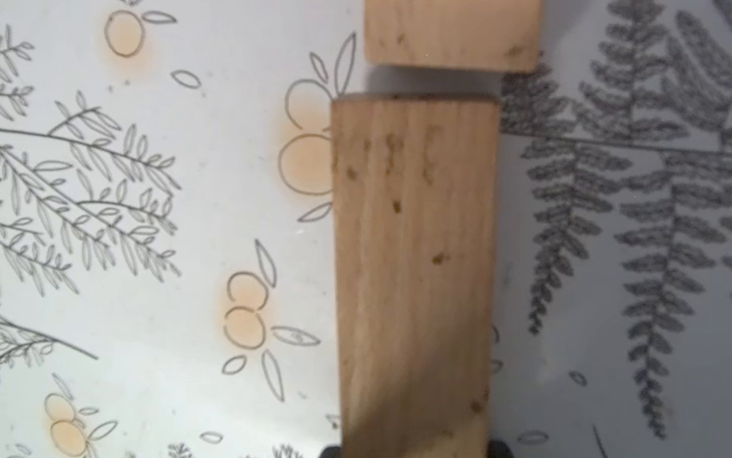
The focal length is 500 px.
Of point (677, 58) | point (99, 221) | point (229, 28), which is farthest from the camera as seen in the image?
point (99, 221)

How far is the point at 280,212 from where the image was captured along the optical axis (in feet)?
0.328

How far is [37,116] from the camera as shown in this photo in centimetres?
11.1

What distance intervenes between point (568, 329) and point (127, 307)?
9.4cm

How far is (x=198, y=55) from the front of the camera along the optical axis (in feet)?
0.314

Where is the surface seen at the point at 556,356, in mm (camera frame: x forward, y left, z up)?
(91, -35, -21)

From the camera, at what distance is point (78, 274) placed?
0.120 m

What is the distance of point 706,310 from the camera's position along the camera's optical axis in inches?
3.18

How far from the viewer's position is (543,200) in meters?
0.084

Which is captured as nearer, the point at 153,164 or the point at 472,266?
the point at 472,266

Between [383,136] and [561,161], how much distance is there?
0.031m

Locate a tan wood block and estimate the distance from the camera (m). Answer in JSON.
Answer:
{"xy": [413, 319], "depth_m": 0.081}

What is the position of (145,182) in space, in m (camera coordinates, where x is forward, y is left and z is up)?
(0.108, 0.045, 0.010)

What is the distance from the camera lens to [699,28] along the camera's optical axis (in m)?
0.069

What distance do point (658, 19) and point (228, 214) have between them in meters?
0.083

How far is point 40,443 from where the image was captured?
0.460ft

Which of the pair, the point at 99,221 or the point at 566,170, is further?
the point at 99,221
